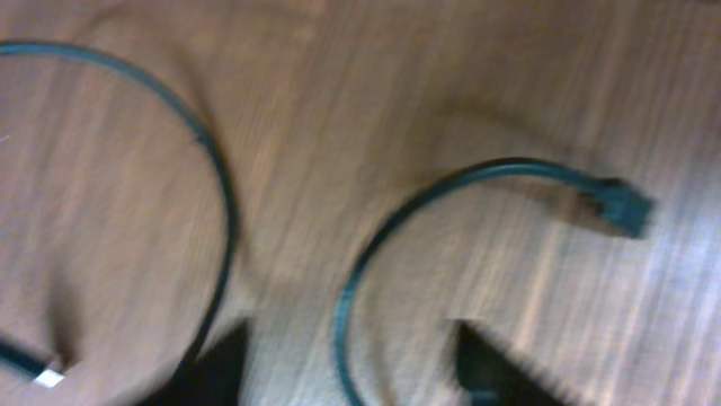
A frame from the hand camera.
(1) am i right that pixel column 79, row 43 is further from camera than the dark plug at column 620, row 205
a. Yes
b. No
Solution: a
